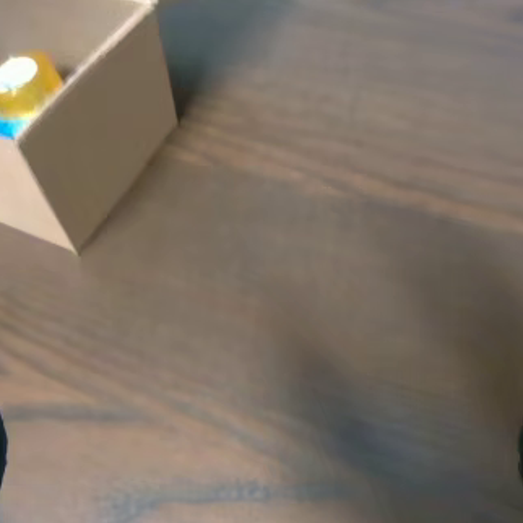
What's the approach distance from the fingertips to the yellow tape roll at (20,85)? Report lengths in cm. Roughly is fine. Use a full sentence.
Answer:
Only counting the approach direction, the yellow tape roll at (20,85) is forward of the fingertip plane by 28 centimetres.
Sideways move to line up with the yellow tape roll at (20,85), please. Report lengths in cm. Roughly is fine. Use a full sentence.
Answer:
Centering the tool tip on the yellow tape roll at (20,85) calls for a sideways translation of 16 centimetres to the left.
